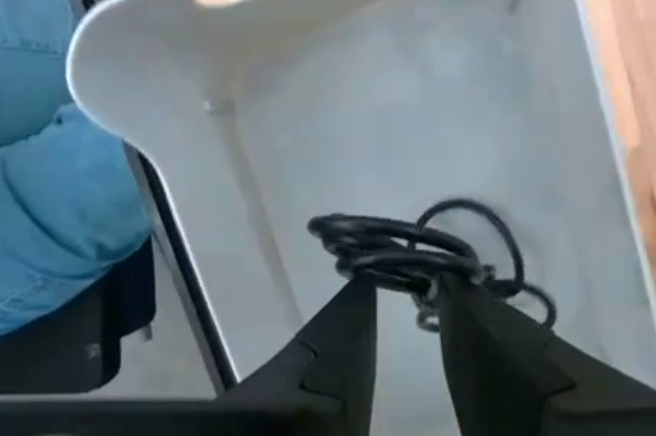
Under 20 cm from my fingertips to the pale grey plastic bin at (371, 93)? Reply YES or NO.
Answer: YES
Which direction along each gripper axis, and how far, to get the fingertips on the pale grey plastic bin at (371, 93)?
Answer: left: 0.8 cm, then up: 3.2 cm, then forward: 11.0 cm
